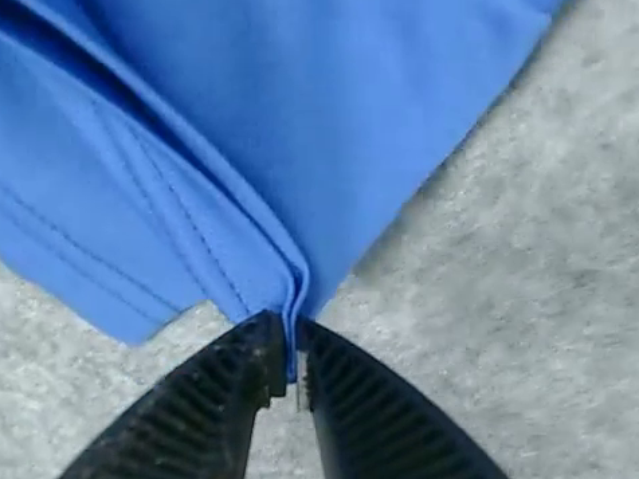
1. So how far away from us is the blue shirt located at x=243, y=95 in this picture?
It's about 13 centimeters away.
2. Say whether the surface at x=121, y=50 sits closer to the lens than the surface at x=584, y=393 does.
Yes
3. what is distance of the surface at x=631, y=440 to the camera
It's about 17 centimeters away.
